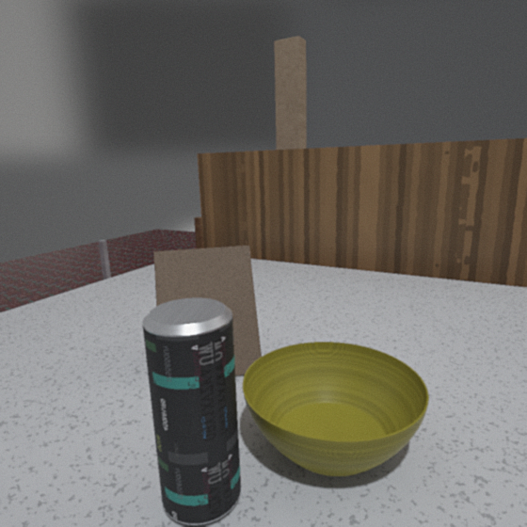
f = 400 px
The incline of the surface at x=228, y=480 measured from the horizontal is 90°.
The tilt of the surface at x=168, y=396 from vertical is 0°.
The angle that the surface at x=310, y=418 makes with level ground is 0°.
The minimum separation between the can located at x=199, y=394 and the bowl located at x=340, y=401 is 1.3cm.
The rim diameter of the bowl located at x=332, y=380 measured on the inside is 13.6cm.
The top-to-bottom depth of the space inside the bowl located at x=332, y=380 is 4.8cm.
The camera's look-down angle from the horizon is 14°.
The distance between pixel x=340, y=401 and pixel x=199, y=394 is 17.9cm.
